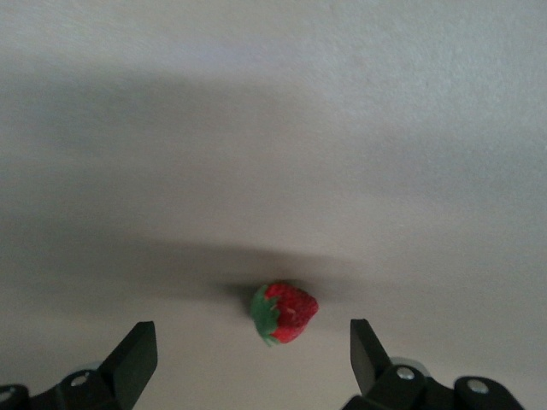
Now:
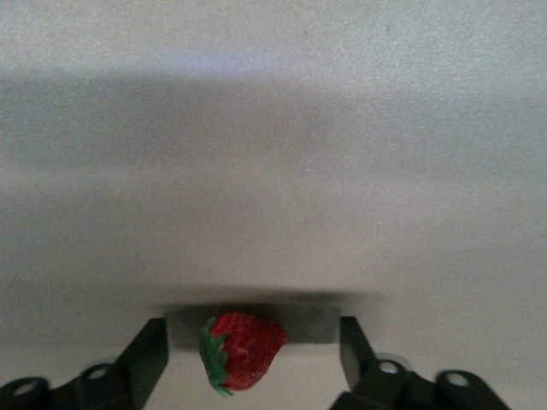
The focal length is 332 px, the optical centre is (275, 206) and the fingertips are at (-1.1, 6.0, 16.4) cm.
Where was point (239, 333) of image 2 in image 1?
[288, 298]
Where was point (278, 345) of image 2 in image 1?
[313, 312]
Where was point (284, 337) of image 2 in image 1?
[317, 307]
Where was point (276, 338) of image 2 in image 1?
[312, 306]
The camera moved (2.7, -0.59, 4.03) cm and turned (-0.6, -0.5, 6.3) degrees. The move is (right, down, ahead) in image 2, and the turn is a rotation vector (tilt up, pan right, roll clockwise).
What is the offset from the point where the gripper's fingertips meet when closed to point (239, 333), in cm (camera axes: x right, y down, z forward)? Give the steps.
Match in image 1: (288, 298)
Lens distortion: small
Without the rotation = (288, 298) rotated by (0.6, 0.5, -6.3) degrees = (301, 292)
Disparity in x = 301 − 239 = 62 px
Pixels from centre = 301 − 275 = 26 px
Depth = (focal length × move right − pixels from centre × move ahead) ÷ disparity = (332 × 2.7 − 26 × 4.03) ÷ 62 = (896.4 − 104.78) ÷ 62 = 791.62 ÷ 62 = 12.8 cm
Right of the camera = (x − centre x) × depth ÷ focal length = (239 − 275) × 12.8 ÷ 332 = -1.4 cm
Down from the camera = (y − centre y) × depth ÷ focal length = (333 − 206) × 12.8 ÷ 332 = 4.9 cm
From the fingertips = (right, down, depth) − fingertips = (-1.4, 4.9, 12.8) − (-1.1, 6.0, 16.4) = (-0.3, -1.1, -3.6) cm
Between the fingers? maybe
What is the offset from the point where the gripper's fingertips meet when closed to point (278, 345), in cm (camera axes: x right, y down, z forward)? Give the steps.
Match in image 1: (313, 312)
Lens distortion: small
Without the rotation = (313, 312) rotated by (0.6, 0.5, -6.3) degrees = (327, 303)
Disparity in x = 327 − 278 = 49 px
Pixels from centre = 327 − 275 = 52 px
Depth = (focal length × move right − pixels from centre × move ahead) ÷ disparity = (332 × 2.7 − 52 × 4.03) ÷ 49 = (896.4 − 209.56) ÷ 49 = 686.84 ÷ 49 = 14.0 cm
Right of the camera = (x − centre x) × depth ÷ focal length = (278 − 275) × 14.0 ÷ 332 = 0.1 cm
Down from the camera = (y − centre y) × depth ÷ focal length = (345 − 206) × 14.0 ÷ 332 = 5.9 cm
From the fingertips = (right, down, depth) − fingertips = (0.1, 5.9, 14.0) − (-1.1, 6.0, 16.4) = (1.2, -0.1, -2.4) cm
Between the fingers? yes
